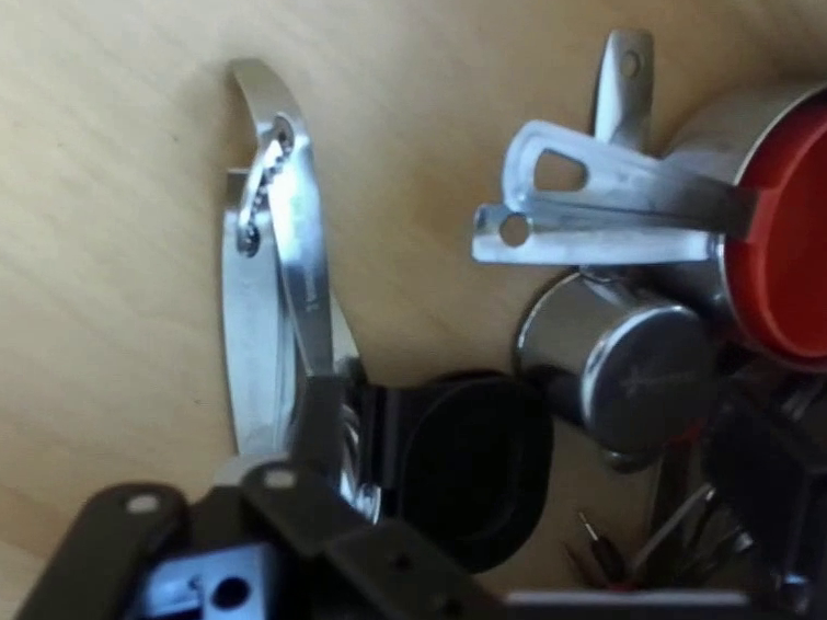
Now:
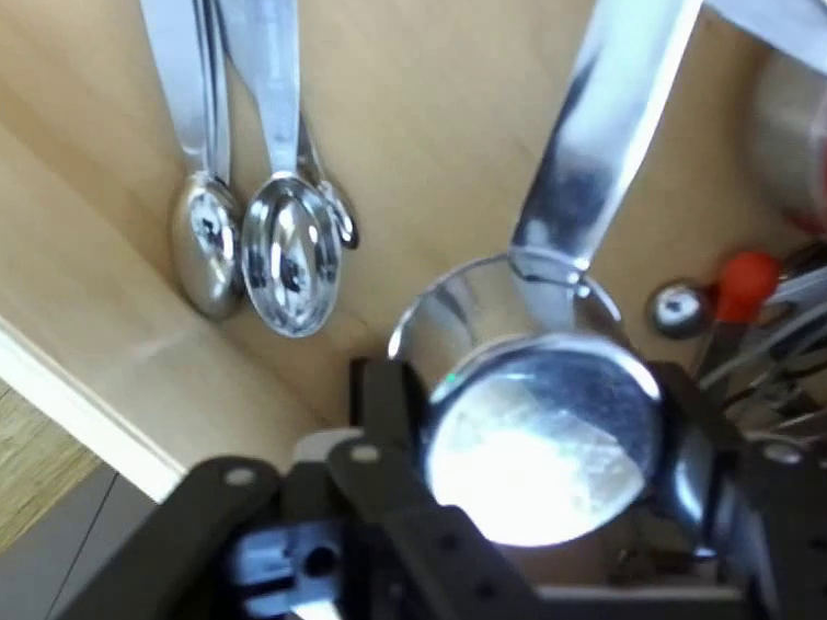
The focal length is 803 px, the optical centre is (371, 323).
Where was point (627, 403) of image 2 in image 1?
moved
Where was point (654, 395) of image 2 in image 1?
moved
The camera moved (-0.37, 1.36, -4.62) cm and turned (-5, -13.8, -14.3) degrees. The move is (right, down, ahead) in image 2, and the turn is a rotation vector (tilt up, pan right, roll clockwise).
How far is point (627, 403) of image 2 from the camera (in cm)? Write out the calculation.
Same point in image 1: it moved, so can't triangulate
Depth ≈ 15.1 cm
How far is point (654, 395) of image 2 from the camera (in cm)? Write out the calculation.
Same point in image 1: it moved, so can't triangulate
Depth ≈ 15.1 cm
